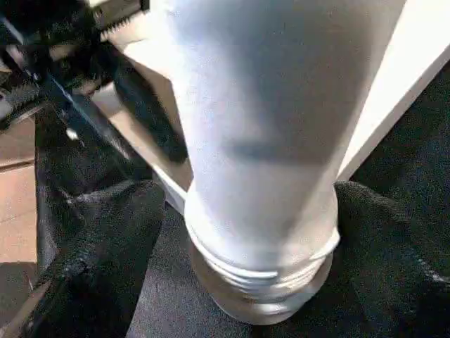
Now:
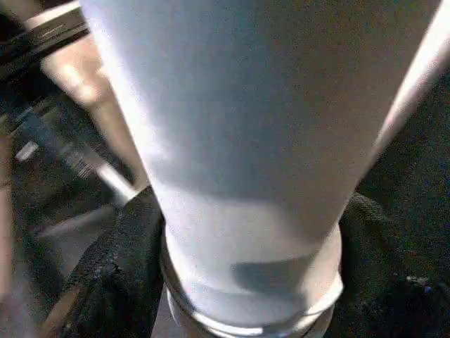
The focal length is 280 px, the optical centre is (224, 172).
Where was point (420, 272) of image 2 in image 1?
on the gripper
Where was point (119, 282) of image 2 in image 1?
on the gripper
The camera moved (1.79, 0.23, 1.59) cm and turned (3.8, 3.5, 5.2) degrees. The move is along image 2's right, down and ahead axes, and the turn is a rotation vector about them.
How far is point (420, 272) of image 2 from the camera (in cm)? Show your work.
In image 1: it moves with the camera, so can't triangulate
Depth by eye ≈ 5.9 cm
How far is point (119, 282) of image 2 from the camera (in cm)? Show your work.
In image 1: it moves with the camera, so can't triangulate
Depth by eye ≈ 6.5 cm
